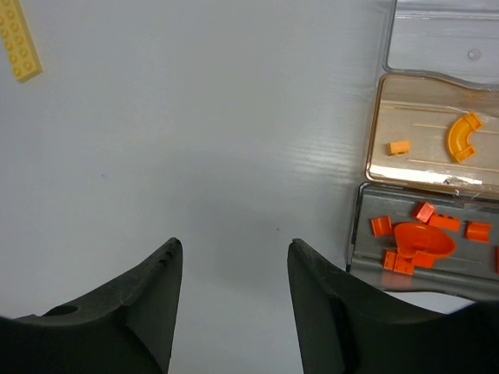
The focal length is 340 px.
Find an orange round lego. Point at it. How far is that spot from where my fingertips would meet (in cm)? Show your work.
Where the fingertips would meet: pixel (234, 247), depth ~ 14.9 cm
Orange round lego: pixel (415, 238), depth ~ 28.6 cm
Forward = object depth - fingertip depth = 28.6 - 14.9 = 13.7 cm
Right of the fingertips ~ 15.0 cm
Down from the fingertips ~ 1.5 cm
Straight-line distance = sqrt(forward**2 + right**2 + down**2) = sqrt(13.7**2 + 15.0**2 + 1.5**2) = 20.4 cm
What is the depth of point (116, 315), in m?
0.07
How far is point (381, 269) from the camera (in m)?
0.31
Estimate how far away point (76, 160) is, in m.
0.39
